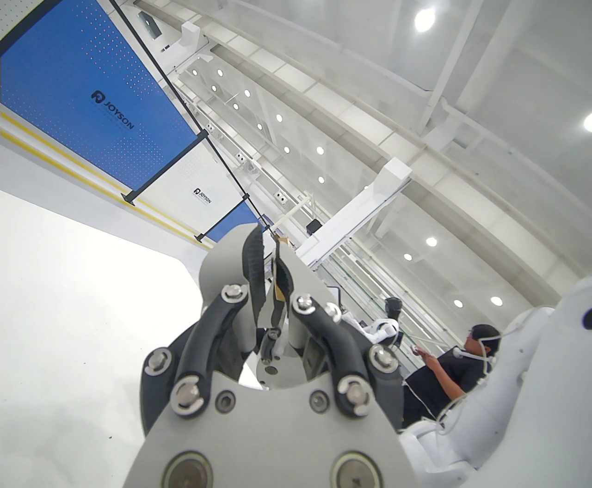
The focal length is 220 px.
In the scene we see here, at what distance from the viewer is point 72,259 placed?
1.241 ft

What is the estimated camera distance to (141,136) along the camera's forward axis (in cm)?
200.0

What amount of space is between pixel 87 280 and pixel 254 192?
682.1 centimetres

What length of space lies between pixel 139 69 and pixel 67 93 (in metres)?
0.554

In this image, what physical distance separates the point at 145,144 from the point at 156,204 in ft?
2.642

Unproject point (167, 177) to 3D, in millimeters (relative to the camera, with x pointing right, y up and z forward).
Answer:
(-1288, 792, 2499)

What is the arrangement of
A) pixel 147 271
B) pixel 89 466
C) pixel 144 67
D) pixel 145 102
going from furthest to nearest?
pixel 145 102 → pixel 144 67 → pixel 147 271 → pixel 89 466

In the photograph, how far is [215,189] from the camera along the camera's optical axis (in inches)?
123.78

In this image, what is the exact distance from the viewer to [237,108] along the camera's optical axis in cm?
715.0

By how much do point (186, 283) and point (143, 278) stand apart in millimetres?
186

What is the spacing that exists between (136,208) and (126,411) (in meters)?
2.591

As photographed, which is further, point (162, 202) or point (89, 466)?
point (162, 202)

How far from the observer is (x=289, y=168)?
7.218 meters

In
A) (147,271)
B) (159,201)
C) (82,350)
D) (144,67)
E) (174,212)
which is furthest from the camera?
(174,212)

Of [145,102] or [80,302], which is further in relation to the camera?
[145,102]

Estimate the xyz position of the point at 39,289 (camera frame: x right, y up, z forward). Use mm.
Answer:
(-339, -61, 286)

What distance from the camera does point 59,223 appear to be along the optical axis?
0.405 metres

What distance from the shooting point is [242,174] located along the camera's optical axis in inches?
275.48

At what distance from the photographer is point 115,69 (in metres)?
1.523

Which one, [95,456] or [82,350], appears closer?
[95,456]

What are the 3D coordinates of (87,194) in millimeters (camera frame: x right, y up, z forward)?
(-1556, 420, 1706)

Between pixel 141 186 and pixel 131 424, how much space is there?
2642 millimetres

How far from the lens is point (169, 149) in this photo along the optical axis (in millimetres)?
2277
